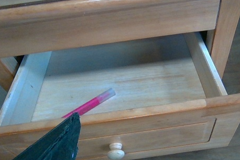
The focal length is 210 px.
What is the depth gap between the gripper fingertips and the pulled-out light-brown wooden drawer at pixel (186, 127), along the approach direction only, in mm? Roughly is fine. 138 mm
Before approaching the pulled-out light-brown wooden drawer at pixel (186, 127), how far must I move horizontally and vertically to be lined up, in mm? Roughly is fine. right by 50 mm / down by 145 mm
